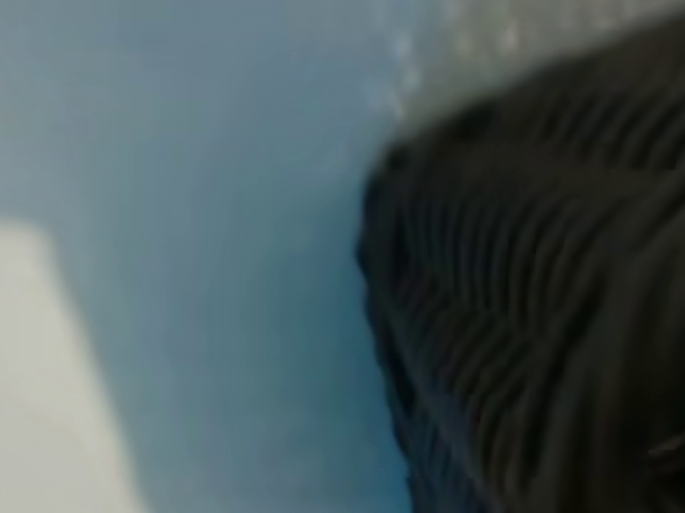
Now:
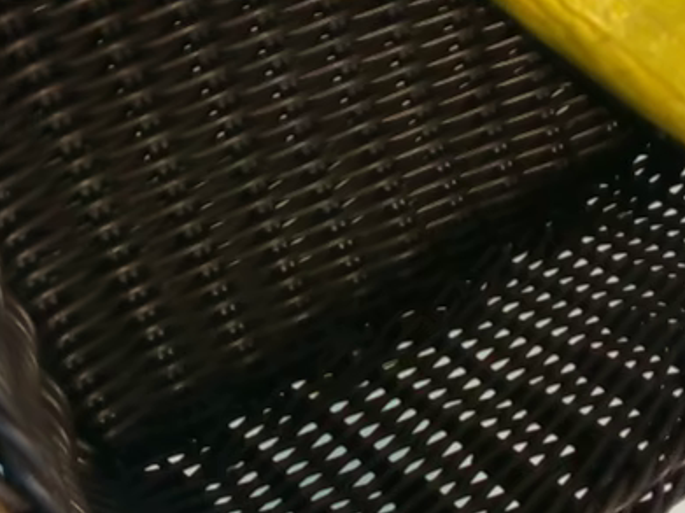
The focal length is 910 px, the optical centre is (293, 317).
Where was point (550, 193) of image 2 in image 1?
out of view
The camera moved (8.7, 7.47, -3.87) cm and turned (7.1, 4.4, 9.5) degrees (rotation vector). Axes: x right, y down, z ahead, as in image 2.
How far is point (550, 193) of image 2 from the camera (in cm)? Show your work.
Same point in image 1: out of view, so can't triangulate
Estimated depth ~ 29.3 cm
